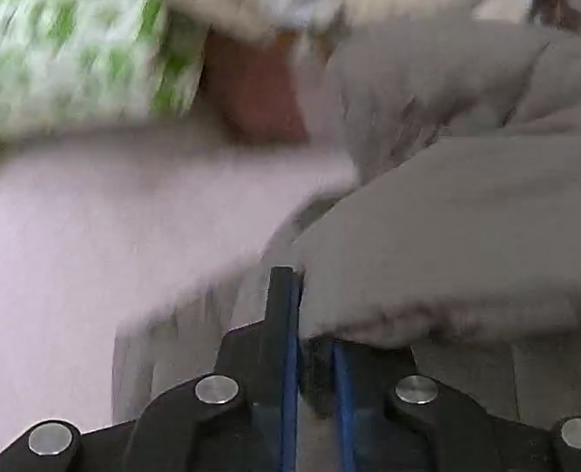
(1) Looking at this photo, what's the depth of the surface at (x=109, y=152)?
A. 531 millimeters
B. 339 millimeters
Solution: A
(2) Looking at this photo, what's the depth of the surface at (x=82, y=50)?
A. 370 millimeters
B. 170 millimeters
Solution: A
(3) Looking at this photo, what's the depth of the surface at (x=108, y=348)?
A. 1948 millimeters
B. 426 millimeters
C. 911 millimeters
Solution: B
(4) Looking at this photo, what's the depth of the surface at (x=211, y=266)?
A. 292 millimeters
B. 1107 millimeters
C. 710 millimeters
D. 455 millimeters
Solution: D
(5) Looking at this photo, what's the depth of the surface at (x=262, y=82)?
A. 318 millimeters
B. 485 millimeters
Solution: B
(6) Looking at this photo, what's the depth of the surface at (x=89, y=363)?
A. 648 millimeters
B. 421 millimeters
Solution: B
